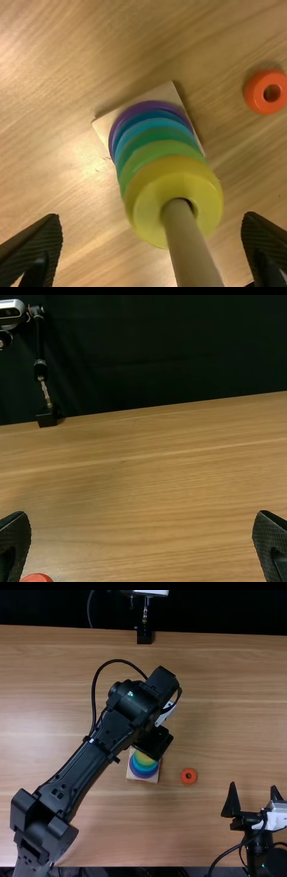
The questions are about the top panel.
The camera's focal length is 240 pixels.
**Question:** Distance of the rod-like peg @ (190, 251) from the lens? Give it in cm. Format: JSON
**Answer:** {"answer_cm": 8.3}

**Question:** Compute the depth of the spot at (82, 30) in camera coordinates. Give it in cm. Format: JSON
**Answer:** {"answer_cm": 20.9}

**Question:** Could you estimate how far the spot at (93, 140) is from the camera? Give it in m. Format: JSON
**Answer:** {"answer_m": 0.241}

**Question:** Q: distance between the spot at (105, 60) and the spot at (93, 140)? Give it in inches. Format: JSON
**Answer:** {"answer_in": 3.1}

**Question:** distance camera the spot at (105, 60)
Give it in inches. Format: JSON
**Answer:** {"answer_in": 8.6}

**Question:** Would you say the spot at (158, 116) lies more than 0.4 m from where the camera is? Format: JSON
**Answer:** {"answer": false}

